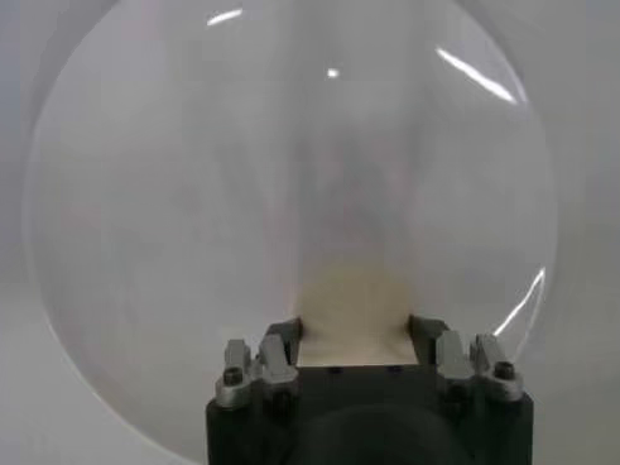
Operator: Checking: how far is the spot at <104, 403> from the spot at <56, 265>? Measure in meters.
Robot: about 0.082 meters
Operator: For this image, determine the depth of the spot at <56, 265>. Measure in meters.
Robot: about 0.245 meters
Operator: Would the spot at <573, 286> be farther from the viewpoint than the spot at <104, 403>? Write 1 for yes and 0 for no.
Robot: 1
